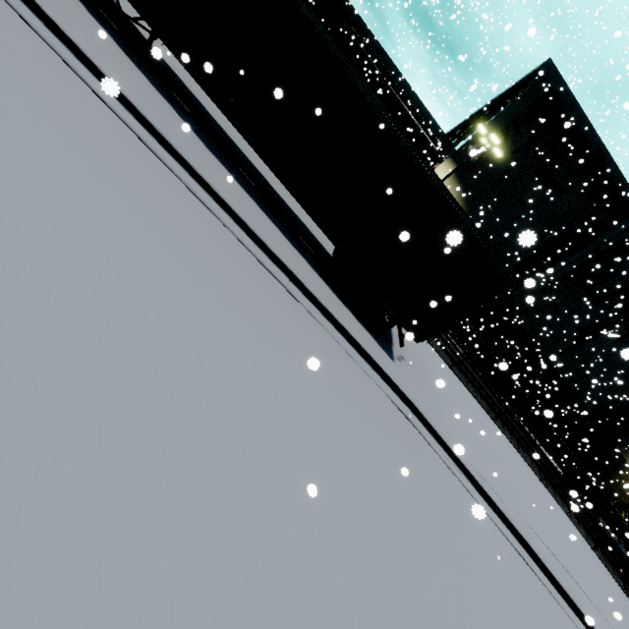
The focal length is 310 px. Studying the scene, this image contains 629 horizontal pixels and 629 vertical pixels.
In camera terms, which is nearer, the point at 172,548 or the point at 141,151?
the point at 172,548

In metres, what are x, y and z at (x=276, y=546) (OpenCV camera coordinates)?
(-0.37, 2.29, 3.10)

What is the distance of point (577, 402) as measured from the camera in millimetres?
30000

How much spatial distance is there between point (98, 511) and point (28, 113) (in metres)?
5.01

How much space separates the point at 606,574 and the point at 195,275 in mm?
22973

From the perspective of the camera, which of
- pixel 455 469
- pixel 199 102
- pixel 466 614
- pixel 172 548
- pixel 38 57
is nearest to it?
pixel 172 548

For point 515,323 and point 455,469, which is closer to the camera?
point 455,469

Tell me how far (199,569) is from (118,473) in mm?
995

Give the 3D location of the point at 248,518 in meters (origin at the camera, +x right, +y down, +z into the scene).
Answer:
(-0.64, 1.98, 3.05)

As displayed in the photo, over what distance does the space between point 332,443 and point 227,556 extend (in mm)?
2375

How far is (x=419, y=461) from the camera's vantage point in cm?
688

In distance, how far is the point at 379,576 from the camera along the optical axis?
3916 millimetres

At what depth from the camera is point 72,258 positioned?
10.9 feet

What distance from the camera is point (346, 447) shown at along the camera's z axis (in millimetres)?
5074

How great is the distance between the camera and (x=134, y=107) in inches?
245

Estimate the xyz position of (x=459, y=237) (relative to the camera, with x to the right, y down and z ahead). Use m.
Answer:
(1.63, -0.87, 3.54)

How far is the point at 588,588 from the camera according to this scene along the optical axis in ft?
33.3

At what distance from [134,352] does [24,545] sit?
1668 millimetres

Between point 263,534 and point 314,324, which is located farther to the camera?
point 314,324

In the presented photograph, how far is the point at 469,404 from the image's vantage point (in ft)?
45.0

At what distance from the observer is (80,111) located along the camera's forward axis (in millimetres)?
5125

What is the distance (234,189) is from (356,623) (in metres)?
8.00

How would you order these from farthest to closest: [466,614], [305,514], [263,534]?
[466,614], [305,514], [263,534]
